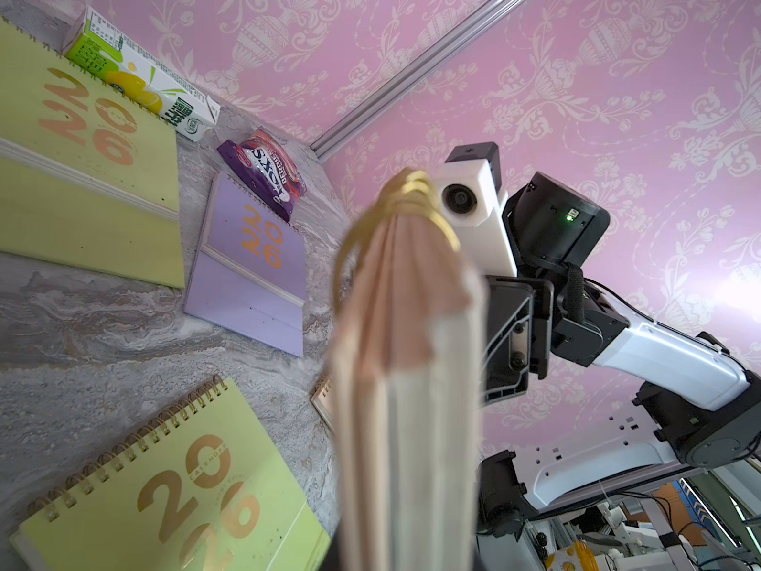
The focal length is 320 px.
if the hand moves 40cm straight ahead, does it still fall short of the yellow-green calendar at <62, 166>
No.
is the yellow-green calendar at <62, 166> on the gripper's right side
No.
